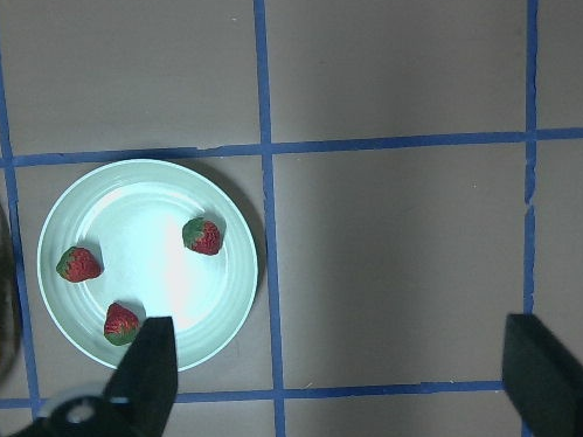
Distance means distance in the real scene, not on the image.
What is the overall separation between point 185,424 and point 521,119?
43.2 cm

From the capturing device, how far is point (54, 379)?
1.782 ft

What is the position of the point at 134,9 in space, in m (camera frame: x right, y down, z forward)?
(-0.139, -0.185, 0.479)

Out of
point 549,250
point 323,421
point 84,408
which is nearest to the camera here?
point 84,408

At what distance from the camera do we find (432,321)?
52.2 centimetres

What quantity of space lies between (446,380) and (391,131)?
0.246 metres

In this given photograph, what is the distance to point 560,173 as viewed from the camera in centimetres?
49.4

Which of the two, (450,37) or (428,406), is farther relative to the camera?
(428,406)

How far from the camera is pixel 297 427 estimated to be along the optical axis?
0.545 meters

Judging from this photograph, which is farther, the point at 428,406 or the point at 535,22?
the point at 428,406

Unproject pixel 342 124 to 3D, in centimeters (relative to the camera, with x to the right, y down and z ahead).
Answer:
(4.7, -8.5, 49.1)

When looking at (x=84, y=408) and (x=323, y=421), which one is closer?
(x=84, y=408)

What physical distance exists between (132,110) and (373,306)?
288mm

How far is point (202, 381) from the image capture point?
1.770 feet

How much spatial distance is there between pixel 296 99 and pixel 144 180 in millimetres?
155

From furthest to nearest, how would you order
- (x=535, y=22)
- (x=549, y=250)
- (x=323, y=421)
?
(x=323, y=421)
(x=549, y=250)
(x=535, y=22)

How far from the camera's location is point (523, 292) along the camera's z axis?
51.4 centimetres

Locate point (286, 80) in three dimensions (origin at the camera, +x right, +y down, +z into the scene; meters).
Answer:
(-0.004, -0.124, 0.486)

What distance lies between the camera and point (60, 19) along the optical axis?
48.2 cm

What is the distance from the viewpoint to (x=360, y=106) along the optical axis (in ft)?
1.600

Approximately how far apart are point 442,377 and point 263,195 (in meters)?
0.246

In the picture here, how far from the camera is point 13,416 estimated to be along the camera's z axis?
1.809 feet

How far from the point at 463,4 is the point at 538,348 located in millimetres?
419
